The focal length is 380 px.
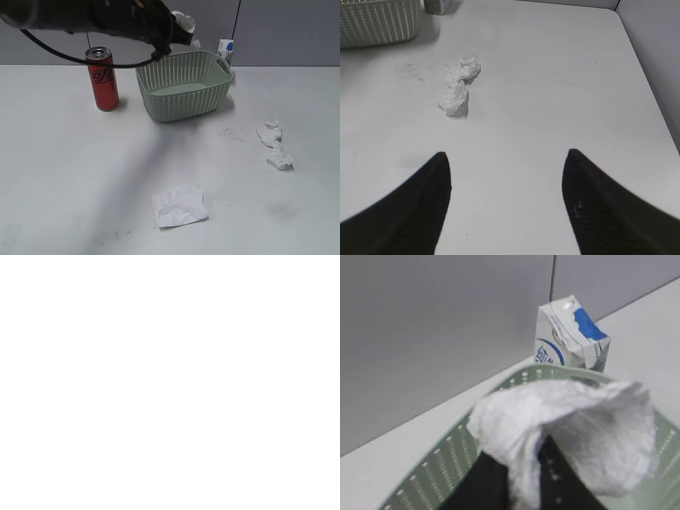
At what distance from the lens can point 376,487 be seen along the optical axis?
312 mm

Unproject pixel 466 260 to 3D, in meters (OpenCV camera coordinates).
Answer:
(-0.037, -0.103, 0.320)

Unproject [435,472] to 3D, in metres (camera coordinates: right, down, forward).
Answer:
(-0.049, 0.060, 0.260)

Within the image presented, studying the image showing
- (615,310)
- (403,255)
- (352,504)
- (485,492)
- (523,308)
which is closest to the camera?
(485,492)

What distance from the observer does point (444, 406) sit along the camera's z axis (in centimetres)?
36.9

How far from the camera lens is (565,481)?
0.090 meters

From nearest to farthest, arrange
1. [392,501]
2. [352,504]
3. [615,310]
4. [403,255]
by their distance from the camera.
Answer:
[392,501]
[403,255]
[352,504]
[615,310]

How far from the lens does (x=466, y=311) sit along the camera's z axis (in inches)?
13.91

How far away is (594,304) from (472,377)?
19.7 cm

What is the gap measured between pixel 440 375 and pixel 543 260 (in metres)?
0.155

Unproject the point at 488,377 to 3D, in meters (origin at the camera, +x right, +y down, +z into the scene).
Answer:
(-0.024, -0.006, 0.427)

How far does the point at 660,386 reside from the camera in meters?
0.426

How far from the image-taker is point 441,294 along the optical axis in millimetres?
323

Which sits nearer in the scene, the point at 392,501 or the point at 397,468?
the point at 392,501

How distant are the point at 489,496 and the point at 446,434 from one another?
179mm

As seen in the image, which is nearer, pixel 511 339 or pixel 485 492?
pixel 485 492

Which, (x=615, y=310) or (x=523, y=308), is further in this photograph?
(x=615, y=310)

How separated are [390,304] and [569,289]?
0.730 feet

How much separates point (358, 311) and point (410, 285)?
4.3 cm

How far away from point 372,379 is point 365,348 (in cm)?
3.3

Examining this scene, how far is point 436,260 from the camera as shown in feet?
0.985

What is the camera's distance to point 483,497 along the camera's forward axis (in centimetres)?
8.3

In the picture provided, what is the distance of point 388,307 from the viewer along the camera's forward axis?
298mm
